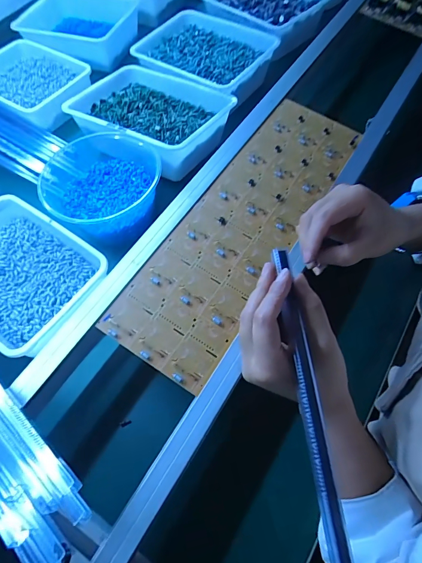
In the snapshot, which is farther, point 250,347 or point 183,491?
point 183,491

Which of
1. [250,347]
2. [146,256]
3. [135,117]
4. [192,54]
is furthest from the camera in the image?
[192,54]

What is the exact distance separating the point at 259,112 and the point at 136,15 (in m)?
0.366

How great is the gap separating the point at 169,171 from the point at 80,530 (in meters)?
0.396

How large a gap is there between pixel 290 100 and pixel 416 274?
271 millimetres

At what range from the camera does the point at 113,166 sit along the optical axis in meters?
0.457

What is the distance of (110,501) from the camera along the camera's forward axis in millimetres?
312

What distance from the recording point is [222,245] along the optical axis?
0.365 m

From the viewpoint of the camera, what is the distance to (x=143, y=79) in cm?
53.3

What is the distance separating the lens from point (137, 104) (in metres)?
0.513

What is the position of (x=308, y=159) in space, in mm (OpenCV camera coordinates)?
(118, -147, 415)

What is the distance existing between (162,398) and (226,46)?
0.549m

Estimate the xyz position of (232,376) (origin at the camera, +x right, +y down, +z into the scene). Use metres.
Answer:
(0.019, 0.087, 0.314)

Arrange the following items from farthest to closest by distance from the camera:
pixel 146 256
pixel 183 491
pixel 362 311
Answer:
pixel 362 311
pixel 146 256
pixel 183 491

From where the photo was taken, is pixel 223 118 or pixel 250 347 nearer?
pixel 250 347

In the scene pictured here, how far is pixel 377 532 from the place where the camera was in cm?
26.0

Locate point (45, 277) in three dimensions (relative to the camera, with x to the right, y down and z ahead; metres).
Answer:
(-0.201, -0.005, 0.417)

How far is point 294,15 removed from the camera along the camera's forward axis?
22.12 inches

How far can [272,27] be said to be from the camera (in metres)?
0.547

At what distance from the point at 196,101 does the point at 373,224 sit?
0.346 meters

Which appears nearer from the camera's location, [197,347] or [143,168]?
[197,347]

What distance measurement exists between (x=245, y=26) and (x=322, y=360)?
559mm

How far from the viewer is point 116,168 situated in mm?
454
